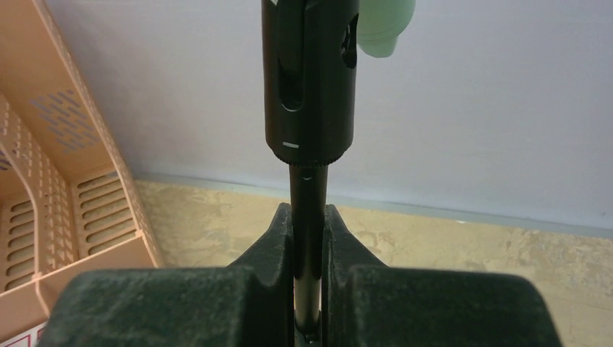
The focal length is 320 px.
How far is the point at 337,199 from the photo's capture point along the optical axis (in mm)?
449

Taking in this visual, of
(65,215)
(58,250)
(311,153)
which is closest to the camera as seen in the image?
(311,153)

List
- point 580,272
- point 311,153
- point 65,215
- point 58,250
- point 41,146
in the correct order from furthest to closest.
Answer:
1. point 41,146
2. point 65,215
3. point 580,272
4. point 58,250
5. point 311,153

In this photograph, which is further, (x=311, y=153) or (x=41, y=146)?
(x=41, y=146)

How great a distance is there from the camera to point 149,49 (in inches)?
15.16

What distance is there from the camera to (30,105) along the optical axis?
1.271 ft

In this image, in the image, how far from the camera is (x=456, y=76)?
33.5 cm

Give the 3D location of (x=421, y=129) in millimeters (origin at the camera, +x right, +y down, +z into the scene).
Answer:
(132, -60, 379)

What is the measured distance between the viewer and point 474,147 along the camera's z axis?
1.250 feet

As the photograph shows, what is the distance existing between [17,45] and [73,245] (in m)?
0.234

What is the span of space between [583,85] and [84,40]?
0.576 meters

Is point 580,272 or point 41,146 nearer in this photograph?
point 580,272

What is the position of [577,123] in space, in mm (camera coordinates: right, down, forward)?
(289, -60, 339)

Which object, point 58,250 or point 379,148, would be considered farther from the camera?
point 379,148

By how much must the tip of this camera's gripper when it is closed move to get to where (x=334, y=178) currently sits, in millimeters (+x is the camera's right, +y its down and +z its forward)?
(33, -15, 302)

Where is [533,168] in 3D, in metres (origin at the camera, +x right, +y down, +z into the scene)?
(0.271, -0.013, 0.381)

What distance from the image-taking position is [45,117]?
0.403 metres

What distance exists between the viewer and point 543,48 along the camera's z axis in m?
0.301

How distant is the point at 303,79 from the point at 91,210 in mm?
465

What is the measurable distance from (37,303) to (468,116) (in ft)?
1.498

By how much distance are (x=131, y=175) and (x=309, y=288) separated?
0.483 metres

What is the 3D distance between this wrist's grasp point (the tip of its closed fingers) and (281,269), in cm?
7.3

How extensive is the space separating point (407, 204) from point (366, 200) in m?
0.056

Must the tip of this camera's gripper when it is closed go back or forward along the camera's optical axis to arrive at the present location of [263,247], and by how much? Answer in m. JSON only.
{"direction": "back", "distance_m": 0.058}

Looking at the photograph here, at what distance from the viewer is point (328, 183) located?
45.6 cm

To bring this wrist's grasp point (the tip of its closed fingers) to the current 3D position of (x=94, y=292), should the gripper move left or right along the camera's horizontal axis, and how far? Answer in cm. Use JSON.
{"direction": "left", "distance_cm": 2.2}

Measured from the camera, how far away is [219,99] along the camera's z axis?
410mm
